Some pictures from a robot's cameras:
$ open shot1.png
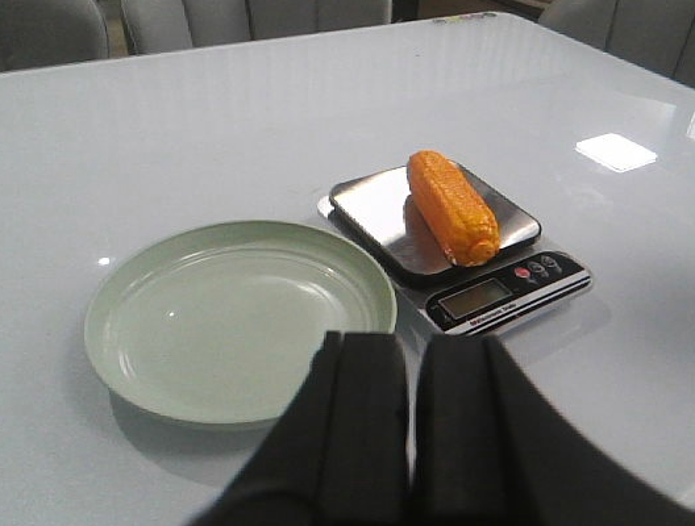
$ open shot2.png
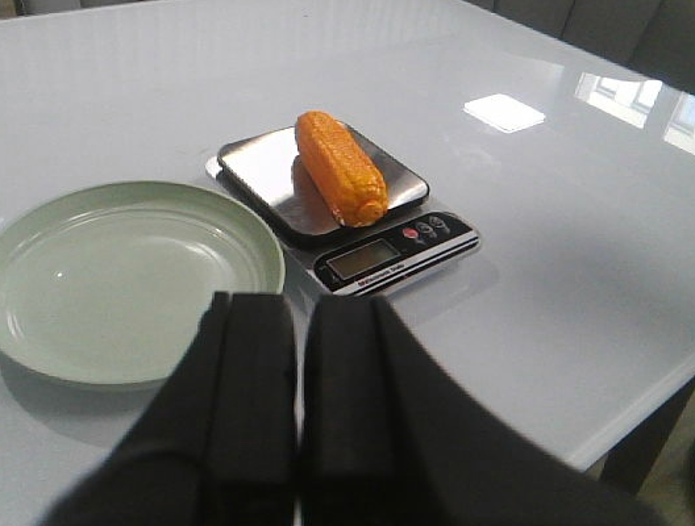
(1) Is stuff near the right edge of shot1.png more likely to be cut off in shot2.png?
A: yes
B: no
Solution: B: no
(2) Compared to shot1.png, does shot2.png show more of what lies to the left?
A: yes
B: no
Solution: B: no
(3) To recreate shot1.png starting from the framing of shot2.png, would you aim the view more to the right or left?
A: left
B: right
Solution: A: left
